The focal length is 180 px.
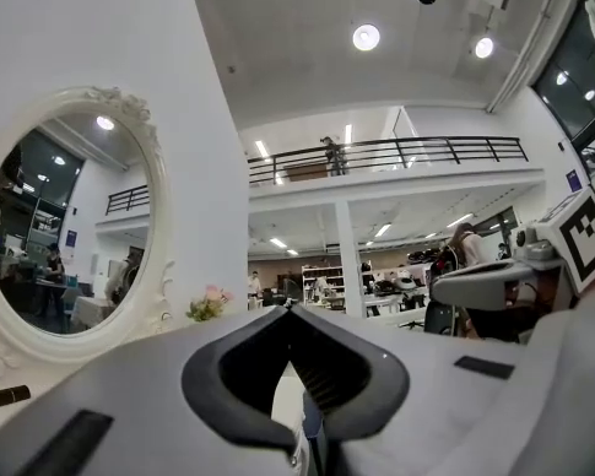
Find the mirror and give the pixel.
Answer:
(54,228)

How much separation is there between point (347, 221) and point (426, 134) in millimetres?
3316

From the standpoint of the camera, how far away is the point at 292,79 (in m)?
3.439

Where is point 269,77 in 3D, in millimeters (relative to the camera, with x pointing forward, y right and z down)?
(3394, -644, -3805)

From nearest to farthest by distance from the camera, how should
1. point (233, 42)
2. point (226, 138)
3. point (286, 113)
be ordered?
point (226, 138) → point (233, 42) → point (286, 113)

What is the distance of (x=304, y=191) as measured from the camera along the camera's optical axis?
3.387 m

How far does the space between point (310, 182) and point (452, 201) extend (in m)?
3.268

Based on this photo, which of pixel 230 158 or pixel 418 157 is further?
pixel 418 157

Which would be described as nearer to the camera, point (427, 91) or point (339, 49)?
point (339, 49)

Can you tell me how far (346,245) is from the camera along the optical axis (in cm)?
307.0

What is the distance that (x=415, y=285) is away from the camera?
291.3cm

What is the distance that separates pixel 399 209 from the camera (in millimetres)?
3796

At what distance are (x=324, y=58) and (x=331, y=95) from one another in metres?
0.935

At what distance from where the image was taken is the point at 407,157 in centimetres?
337.6

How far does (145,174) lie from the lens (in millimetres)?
482

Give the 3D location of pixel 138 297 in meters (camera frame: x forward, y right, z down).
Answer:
(0.419, -0.445, 0.185)

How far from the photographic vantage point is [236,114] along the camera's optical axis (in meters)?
4.170

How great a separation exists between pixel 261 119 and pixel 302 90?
1.323 meters
